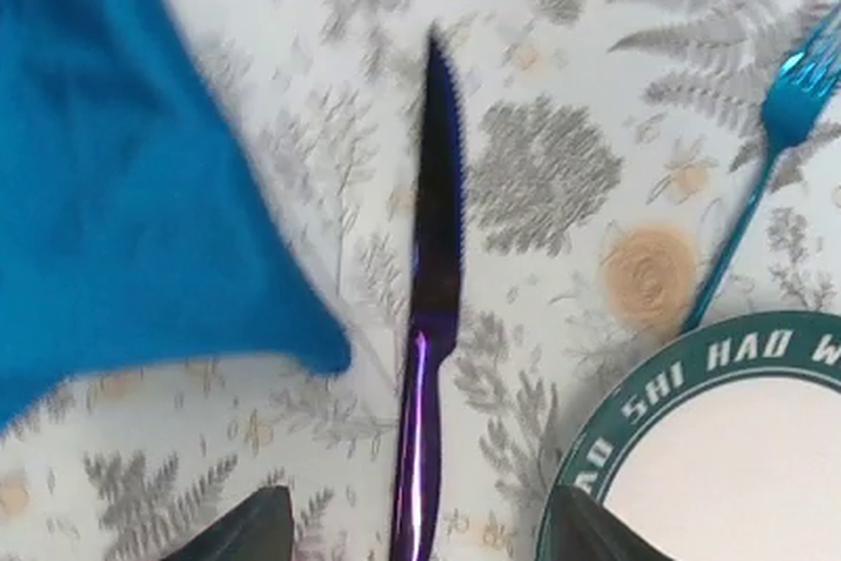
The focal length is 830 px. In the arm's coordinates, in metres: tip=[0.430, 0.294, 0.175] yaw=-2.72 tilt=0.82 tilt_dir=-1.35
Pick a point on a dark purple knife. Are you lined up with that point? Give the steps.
Dark purple knife: pixel (438, 223)
Spot straight below the gripper: (334, 418)
Error right in the image ~ 0.039 m
Error up in the image ~ 0.071 m
Image right, in the arm's axes = (cos(yaw), sin(yaw)) = (cos(-2.72), sin(-2.72)) = (-0.912, -0.409)
Image up, in the arm's axes = (-sin(yaw), cos(yaw)) = (0.409, -0.912)
Move = error right * image right + error up * image up = 0.039 * (-0.912, -0.409) + 0.071 * (0.409, -0.912) = (-0.007, -0.081) m
New position = tip + move = (0.430, 0.294) + (-0.007, -0.081) = (0.423, 0.213) m
Distance to move = sqrt((-0.007)**2 + (-0.081)**2) = 0.081 m
Lined up (within 0.02 m)? 0.081 >= 0.02, so no
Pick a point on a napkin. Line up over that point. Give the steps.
Napkin: pixel (9, 202)
Spot straight below the gripper: (334, 418)
Error right in the image ~ -0.111 m
Error up in the image ~ 0.076 m
Image right, in the arm's axes = (cos(yaw), sin(yaw)) = (cos(-2.72), sin(-2.72)) = (-0.912, -0.409)
Image up, in the arm's axes = (-sin(yaw), cos(yaw)) = (0.409, -0.912)
Move = error right * image right + error up * image up = -0.111 * (-0.912, -0.409) + 0.076 * (0.409, -0.912) = (0.132, -0.024) m
New position = tip + move = (0.430, 0.294) + (0.132, -0.024) = (0.562, 0.270) m
Distance to move = sqrt(0.132**2 + (-0.024)**2) = 0.134 m
Lined up before moving (within 0.02 m)? 0.134 >= 0.02, so no
